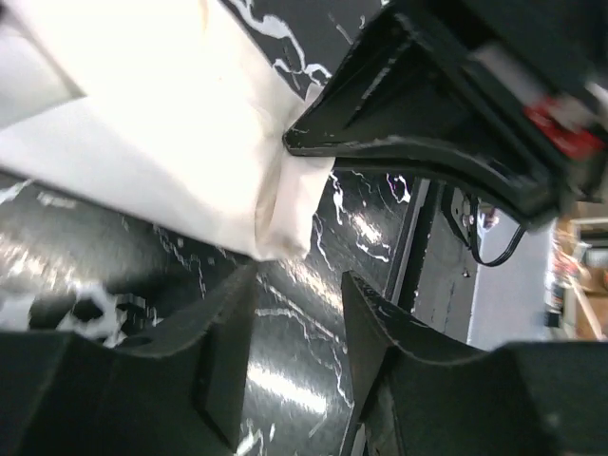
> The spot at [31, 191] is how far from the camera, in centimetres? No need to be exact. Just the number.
11
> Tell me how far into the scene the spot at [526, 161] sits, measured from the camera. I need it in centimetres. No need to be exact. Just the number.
11
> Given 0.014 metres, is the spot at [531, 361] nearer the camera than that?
Nope.
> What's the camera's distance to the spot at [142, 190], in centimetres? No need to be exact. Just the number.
14
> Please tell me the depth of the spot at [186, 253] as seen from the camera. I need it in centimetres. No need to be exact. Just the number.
15
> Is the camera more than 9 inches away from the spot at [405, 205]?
Yep.
